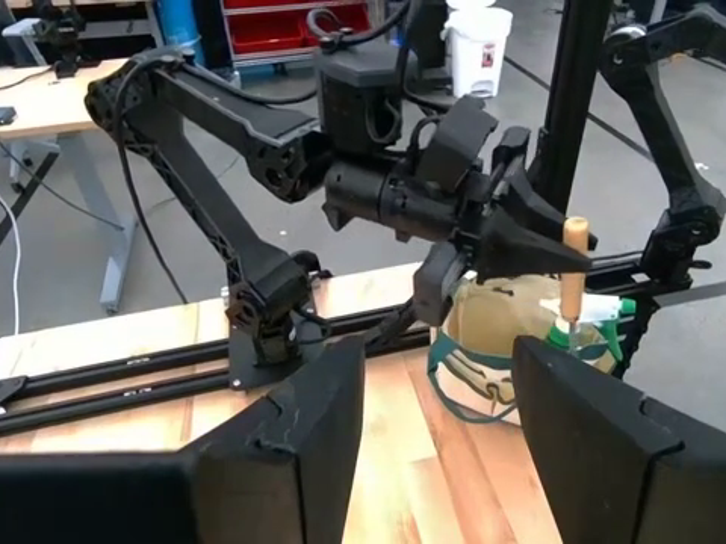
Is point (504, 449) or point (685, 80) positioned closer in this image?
point (504, 449)

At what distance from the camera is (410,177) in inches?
14.27

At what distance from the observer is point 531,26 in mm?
4988

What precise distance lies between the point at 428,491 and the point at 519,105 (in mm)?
3630

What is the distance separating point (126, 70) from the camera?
0.498 m

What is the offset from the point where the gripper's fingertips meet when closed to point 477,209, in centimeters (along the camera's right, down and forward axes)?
(6.3, -6.4, 23.3)

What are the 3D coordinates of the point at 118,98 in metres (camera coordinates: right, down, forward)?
(-0.243, -0.173, 0.505)

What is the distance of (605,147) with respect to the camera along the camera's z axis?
10.262 feet

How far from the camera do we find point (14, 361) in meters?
0.710

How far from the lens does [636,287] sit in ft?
2.405

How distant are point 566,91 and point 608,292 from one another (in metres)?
0.360

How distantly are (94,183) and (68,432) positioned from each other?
1.832m

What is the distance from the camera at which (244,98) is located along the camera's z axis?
0.464 meters

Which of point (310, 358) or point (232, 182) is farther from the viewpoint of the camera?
point (232, 182)

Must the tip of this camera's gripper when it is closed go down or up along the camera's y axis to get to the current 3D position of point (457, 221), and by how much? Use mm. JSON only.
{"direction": "up", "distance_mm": 56}

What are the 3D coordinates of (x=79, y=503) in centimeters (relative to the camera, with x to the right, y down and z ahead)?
(-2.1, 1.7, 3.7)

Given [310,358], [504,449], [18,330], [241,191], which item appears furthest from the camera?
[241,191]

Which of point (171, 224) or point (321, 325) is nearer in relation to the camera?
point (321, 325)

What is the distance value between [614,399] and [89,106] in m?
0.606

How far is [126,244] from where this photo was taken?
2329mm

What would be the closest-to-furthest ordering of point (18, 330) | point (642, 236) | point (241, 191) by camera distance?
point (18, 330) → point (642, 236) → point (241, 191)

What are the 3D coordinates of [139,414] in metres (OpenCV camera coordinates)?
(-0.279, 0.180, 0.631)

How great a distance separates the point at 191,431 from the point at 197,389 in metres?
0.059

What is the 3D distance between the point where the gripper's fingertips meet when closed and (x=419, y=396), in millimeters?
536

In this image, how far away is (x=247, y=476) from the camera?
0.047 metres

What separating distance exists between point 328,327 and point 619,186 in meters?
2.574

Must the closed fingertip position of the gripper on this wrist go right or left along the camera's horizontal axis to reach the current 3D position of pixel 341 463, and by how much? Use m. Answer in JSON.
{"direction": "left", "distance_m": 0.021}
